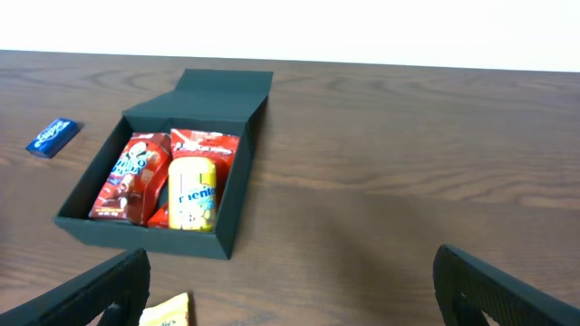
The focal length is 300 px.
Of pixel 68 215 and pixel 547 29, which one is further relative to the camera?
pixel 547 29

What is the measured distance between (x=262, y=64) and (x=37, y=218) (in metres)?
0.489

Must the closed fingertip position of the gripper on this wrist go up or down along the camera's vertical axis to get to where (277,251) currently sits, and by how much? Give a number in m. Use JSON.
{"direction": "down", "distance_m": 0.083}

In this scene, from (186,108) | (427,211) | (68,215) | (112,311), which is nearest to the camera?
(112,311)

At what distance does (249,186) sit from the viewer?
45.1cm

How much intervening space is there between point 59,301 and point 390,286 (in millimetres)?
358

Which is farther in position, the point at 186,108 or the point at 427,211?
the point at 186,108

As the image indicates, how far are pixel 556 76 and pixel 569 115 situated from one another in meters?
0.122

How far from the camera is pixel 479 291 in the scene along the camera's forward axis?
7.0 centimetres

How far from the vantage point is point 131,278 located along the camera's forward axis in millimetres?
88

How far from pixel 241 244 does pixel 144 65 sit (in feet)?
1.659

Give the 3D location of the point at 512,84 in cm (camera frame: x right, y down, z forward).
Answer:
(45.4, -15.5, 58.7)

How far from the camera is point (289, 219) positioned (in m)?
0.413

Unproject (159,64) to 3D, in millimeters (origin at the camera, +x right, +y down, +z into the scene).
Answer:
(-293, -222, 669)

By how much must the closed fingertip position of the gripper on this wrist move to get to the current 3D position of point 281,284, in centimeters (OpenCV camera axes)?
(-0.7, 11.6, 26.4)

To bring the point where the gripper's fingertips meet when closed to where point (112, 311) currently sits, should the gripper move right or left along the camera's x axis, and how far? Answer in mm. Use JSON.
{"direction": "left", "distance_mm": 51}

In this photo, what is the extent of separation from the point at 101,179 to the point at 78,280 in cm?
38.5

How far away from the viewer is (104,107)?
580mm

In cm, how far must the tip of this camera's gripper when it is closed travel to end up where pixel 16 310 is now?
6.6

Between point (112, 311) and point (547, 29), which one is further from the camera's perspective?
point (547, 29)

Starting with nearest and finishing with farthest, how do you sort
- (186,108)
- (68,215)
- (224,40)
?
(68,215) → (186,108) → (224,40)

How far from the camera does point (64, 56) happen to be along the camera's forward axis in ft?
2.321

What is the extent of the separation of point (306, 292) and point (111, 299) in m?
0.306

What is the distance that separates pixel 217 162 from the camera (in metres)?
0.415

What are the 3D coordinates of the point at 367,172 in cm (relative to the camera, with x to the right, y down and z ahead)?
(12.6, 1.7, 46.1)

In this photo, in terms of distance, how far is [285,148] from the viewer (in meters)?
0.498

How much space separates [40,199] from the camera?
445 millimetres
